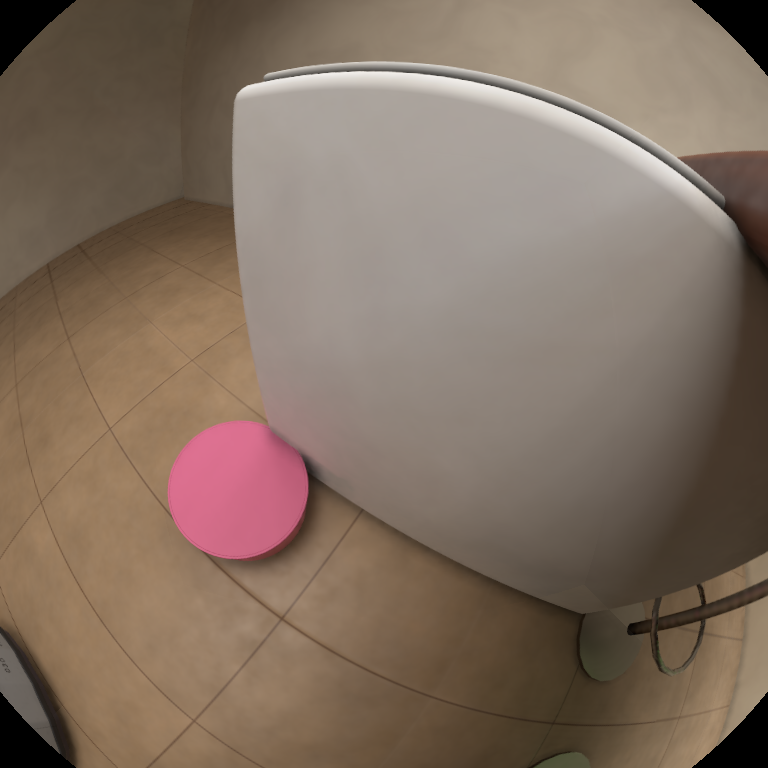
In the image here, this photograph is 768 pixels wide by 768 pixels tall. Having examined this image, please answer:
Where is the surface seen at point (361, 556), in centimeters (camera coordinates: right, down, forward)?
(-5.7, 43.6, 66.2)

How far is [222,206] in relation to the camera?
2299mm

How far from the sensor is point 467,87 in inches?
5.36

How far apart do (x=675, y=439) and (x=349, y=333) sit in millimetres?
399

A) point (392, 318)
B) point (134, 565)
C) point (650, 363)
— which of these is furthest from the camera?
point (134, 565)

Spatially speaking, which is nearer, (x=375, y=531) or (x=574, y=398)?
(x=574, y=398)

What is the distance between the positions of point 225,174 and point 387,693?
3.490m

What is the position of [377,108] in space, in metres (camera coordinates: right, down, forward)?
(-0.005, -0.232, 0.173)

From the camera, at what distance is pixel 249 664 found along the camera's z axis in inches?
16.32

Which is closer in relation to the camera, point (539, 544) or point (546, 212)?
point (546, 212)

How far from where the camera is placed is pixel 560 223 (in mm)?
170

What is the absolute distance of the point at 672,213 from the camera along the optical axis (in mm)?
112

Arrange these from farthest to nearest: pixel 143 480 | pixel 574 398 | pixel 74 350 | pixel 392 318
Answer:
pixel 74 350 → pixel 143 480 → pixel 392 318 → pixel 574 398

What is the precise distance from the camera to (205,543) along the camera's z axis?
0.503m

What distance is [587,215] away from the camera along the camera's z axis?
0.507 feet

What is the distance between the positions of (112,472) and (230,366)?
0.581 metres

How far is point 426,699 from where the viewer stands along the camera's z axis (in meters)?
0.413

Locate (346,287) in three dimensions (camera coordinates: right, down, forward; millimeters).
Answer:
(-42, -107, 317)

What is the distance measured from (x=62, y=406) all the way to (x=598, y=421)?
1.595 metres

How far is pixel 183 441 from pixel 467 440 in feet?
2.757

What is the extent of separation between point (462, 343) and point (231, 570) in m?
0.735

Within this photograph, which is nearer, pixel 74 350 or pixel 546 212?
pixel 546 212

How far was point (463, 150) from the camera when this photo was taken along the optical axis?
171 millimetres
